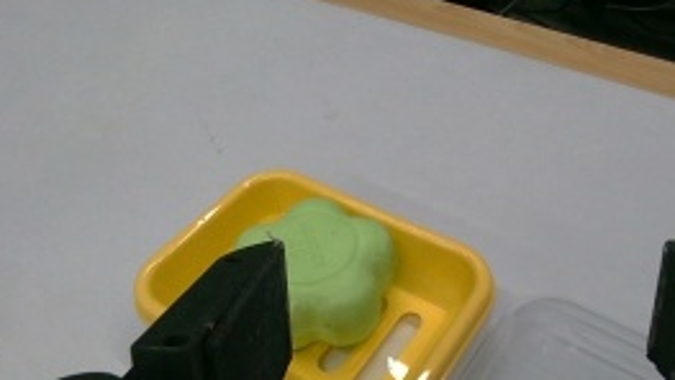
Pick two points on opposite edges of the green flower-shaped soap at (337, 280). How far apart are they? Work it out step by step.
True span: about 6.3 cm
Opposite edges: (295, 205), (369, 337)
Span in pixels = sqrt((369 - 295)^2 + (337 - 205)^2) = 151 px
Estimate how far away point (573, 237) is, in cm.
27.9
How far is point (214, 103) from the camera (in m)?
0.363
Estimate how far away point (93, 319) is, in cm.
25.4
